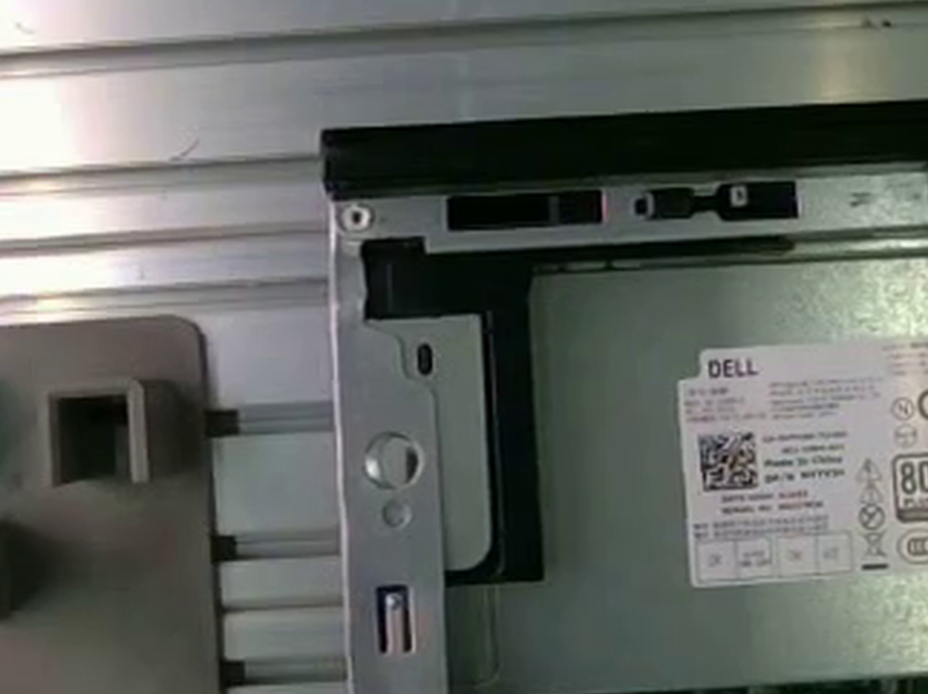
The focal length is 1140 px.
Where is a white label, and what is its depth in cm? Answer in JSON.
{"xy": [866, 456], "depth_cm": 20.4}
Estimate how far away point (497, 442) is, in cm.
19.4
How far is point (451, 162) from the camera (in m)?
0.19
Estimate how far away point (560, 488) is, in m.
0.20
